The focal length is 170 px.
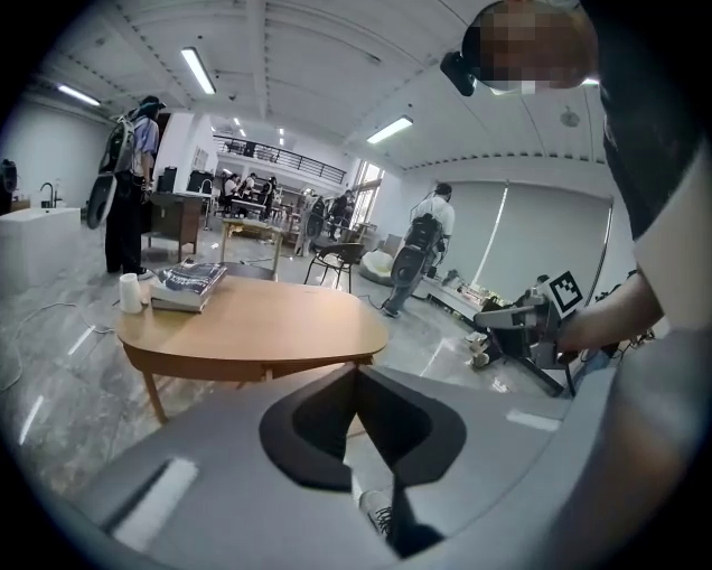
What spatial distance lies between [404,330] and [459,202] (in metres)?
3.02

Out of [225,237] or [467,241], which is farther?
[467,241]

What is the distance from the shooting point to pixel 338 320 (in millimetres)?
658

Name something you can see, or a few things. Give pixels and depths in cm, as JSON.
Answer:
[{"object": "table", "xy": [256, 325], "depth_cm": 47.1}]

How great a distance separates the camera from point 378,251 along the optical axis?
3630 mm

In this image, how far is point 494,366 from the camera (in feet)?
4.86

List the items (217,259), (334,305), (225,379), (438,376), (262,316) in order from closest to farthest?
1. (225,379)
2. (262,316)
3. (334,305)
4. (438,376)
5. (217,259)

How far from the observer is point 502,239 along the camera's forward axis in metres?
2.27

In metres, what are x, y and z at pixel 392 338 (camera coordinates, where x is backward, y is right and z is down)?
(-1.524, 0.340, 0.504)

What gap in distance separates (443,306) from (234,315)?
3248 mm

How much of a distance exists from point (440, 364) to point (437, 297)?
6.639ft

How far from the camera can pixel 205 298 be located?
0.42m

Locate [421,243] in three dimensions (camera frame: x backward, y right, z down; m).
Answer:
(-1.779, 0.728, -0.460)

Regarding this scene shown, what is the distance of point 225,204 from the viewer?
344.8 cm

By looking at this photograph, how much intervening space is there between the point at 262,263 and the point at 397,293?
1.93m

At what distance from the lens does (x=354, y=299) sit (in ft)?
2.96

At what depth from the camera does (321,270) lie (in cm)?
279.9

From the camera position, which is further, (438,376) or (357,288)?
(357,288)
